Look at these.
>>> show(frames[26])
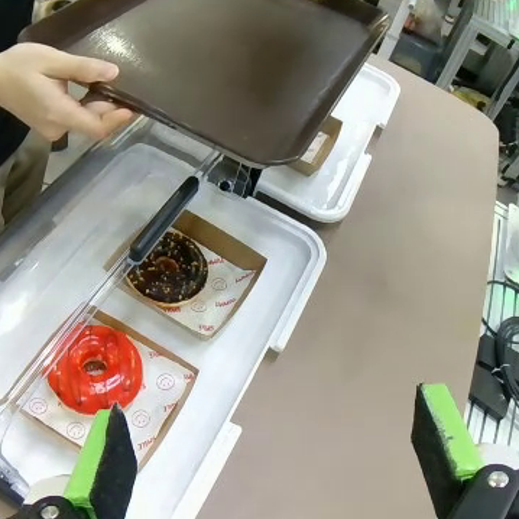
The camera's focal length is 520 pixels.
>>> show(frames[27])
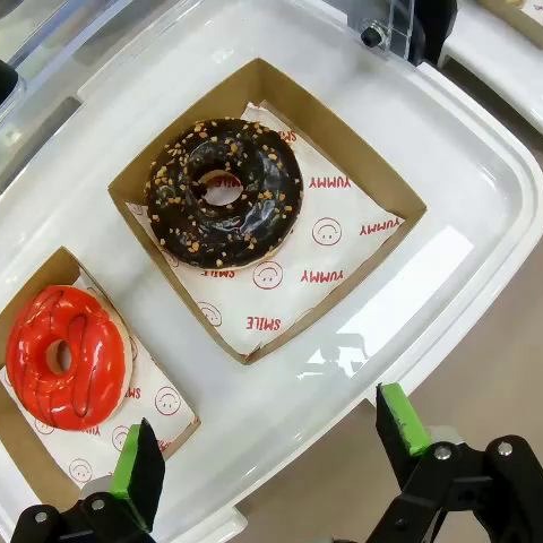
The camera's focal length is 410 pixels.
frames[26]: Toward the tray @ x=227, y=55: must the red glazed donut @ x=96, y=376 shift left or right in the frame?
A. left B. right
B. right
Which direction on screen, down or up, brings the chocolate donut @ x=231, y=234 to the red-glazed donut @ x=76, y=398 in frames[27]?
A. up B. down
B. down
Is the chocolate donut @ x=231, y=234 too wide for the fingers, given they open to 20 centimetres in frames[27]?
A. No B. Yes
A. No
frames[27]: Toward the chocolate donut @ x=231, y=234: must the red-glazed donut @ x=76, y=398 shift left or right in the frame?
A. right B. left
A. right
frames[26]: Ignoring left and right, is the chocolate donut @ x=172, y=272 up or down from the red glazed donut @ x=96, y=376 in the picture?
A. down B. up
B. up
